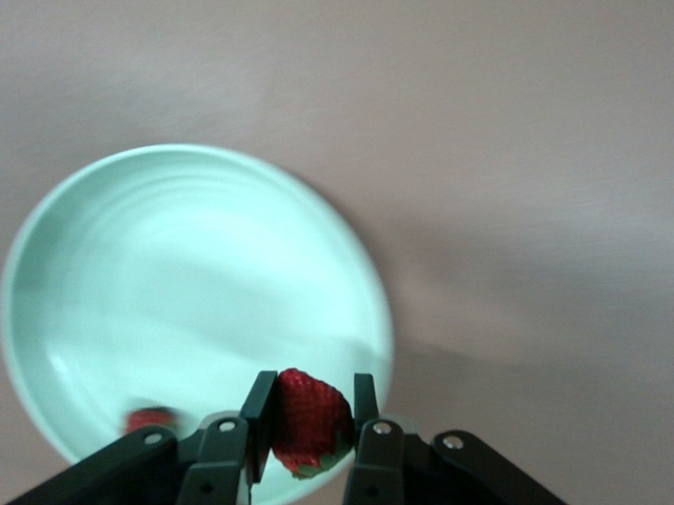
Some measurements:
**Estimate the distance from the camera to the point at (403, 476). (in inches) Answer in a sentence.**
The scene depth at the point at (403, 476) is 3.8 inches.

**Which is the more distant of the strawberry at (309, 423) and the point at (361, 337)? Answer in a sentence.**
Between the strawberry at (309, 423) and the point at (361, 337), the one lying at greater depth is the point at (361, 337).

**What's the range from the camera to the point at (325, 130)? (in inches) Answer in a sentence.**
The point at (325, 130) sits 8.0 inches from the camera.

